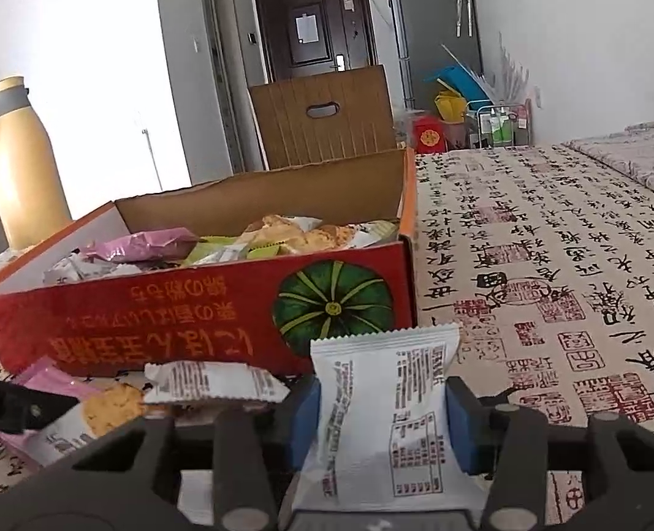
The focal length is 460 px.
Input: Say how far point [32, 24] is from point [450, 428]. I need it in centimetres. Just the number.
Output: 366.0
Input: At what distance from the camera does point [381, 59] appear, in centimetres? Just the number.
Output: 430.7
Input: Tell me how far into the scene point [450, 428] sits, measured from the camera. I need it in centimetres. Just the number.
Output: 11.3
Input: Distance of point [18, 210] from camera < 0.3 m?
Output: Nope
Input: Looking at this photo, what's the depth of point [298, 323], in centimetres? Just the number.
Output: 21.7
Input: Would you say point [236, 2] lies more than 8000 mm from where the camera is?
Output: Nope
